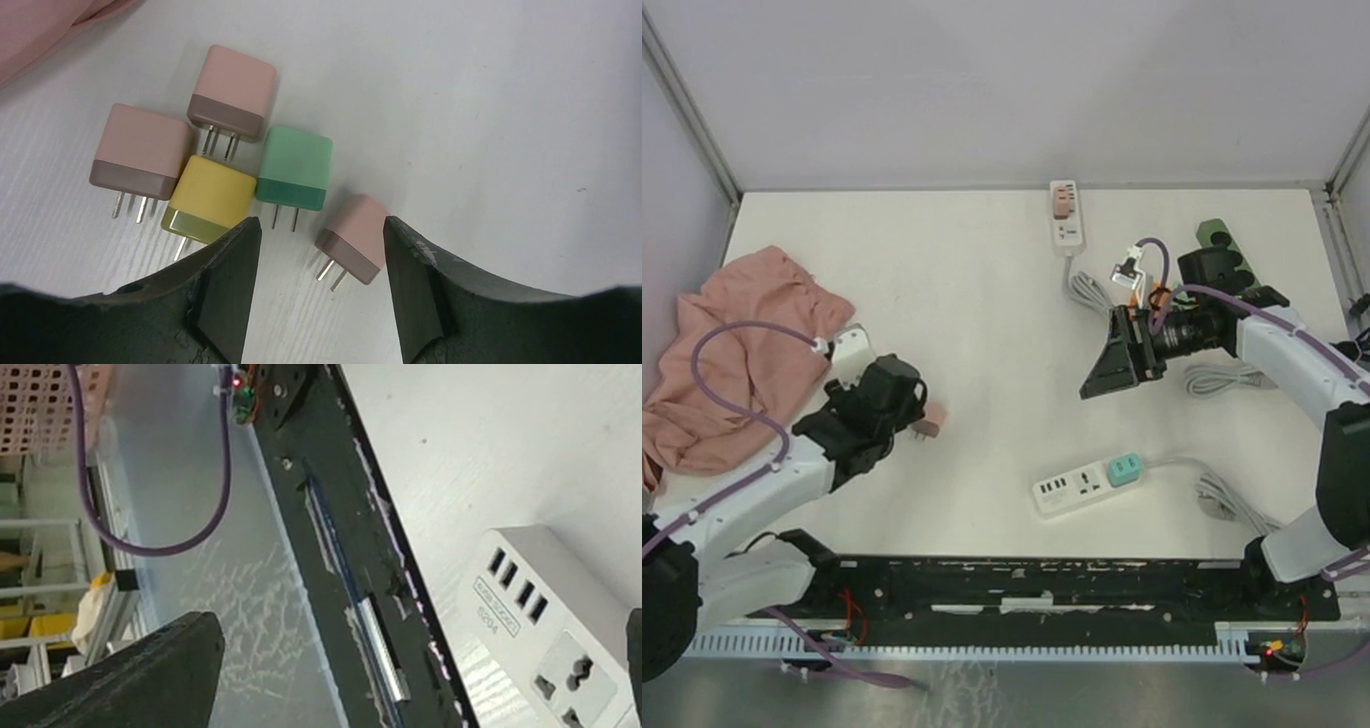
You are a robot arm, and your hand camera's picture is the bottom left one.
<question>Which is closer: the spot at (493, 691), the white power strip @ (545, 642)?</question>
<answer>The white power strip @ (545, 642).</answer>
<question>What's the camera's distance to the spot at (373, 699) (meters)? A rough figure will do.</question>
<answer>0.45 meters.</answer>
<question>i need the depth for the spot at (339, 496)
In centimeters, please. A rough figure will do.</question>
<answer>48 centimeters.</answer>
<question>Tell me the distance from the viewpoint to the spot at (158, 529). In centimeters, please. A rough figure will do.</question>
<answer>83 centimeters.</answer>
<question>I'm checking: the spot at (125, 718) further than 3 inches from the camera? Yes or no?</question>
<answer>Yes.</answer>
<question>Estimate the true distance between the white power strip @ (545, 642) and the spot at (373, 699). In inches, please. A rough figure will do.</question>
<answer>7 inches.</answer>
